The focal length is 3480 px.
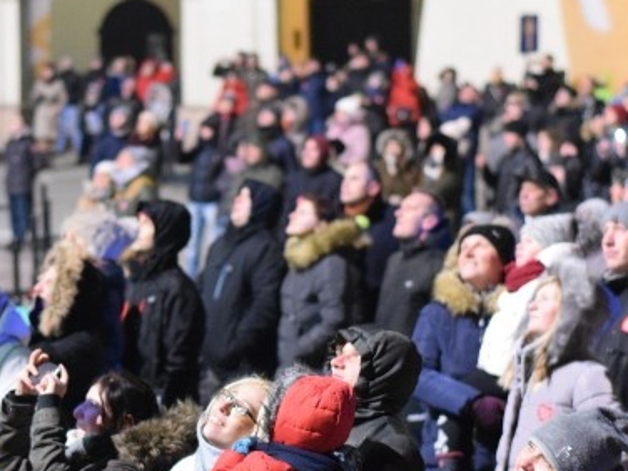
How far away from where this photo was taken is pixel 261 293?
16.3 m

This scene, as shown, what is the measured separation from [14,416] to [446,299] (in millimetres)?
3715

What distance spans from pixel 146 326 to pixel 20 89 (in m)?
38.9

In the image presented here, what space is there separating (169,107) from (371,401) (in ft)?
121

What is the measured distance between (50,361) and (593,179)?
1847cm

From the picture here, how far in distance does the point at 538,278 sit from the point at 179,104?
39.2 meters

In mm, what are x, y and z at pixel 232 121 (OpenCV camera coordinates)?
(-788, -1114, 33878)

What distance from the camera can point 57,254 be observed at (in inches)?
495

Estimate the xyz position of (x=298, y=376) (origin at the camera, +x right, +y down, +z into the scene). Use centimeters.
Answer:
(-4, 35, 872)

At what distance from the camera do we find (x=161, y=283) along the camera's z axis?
1501cm

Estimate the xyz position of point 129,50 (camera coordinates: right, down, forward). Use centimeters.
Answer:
(-345, -345, 6505)

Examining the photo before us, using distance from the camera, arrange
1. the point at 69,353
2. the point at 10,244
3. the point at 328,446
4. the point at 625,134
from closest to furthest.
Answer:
the point at 328,446 → the point at 69,353 → the point at 625,134 → the point at 10,244

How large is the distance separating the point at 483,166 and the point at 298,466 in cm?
2304

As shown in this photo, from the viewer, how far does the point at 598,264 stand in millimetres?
13977

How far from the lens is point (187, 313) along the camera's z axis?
1491 cm

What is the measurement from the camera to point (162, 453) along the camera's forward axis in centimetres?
995

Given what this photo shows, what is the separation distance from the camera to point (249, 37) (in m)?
51.2

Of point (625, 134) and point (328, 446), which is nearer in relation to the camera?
point (328, 446)

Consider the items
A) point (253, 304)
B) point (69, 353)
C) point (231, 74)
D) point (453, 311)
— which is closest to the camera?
point (69, 353)

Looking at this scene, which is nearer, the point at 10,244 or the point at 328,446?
the point at 328,446

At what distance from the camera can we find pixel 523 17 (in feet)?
150

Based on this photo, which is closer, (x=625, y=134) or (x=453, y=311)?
(x=453, y=311)

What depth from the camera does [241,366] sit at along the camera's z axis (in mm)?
16373
